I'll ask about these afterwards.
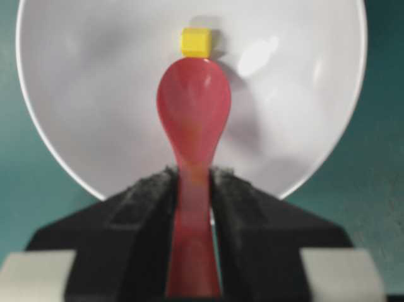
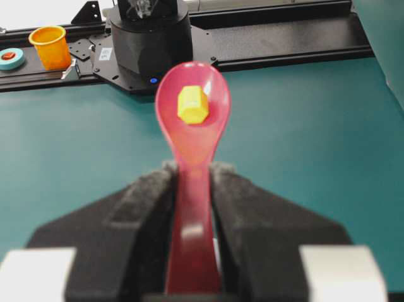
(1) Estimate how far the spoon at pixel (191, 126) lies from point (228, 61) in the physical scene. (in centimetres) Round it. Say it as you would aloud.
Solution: Forty-nine centimetres
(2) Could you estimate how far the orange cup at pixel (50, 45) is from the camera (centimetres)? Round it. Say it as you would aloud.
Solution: Sixty-three centimetres
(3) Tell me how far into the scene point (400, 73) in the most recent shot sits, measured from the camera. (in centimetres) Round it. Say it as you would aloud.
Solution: Fifty-five centimetres
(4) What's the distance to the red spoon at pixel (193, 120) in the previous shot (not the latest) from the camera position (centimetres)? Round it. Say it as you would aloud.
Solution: Seventeen centimetres
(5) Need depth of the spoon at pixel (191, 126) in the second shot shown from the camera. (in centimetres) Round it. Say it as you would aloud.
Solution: Seventeen centimetres
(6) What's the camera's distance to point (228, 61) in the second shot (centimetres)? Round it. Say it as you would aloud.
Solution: Sixty-four centimetres
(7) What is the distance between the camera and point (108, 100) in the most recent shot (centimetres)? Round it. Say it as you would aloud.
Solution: Sixty centimetres
